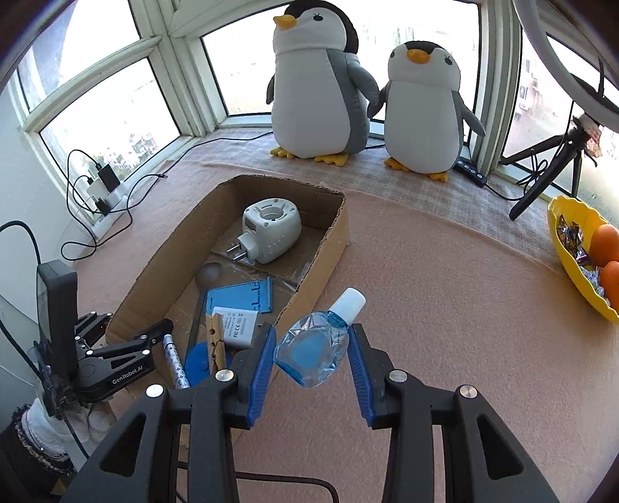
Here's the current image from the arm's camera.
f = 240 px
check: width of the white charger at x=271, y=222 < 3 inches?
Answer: Yes.
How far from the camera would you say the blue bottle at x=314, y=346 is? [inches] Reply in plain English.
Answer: I'd say 4.3 inches.
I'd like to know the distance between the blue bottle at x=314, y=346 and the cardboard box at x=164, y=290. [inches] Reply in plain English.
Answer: They're about 8.6 inches apart.
